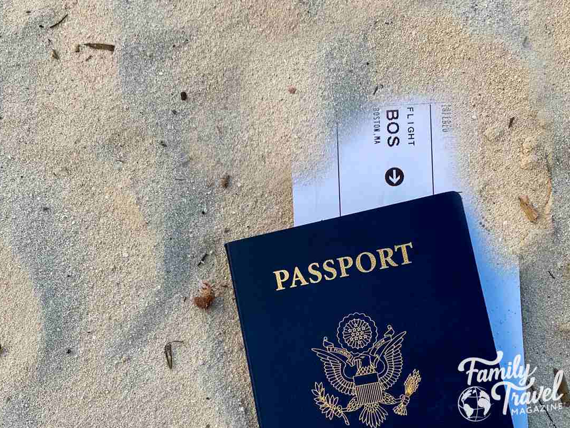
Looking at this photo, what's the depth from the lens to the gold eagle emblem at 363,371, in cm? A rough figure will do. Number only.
26
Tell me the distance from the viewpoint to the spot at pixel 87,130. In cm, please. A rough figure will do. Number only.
28
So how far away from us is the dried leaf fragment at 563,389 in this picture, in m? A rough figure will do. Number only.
0.28
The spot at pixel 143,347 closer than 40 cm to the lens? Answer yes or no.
yes
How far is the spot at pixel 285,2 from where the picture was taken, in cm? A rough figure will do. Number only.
28
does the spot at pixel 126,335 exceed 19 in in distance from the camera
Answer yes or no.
no
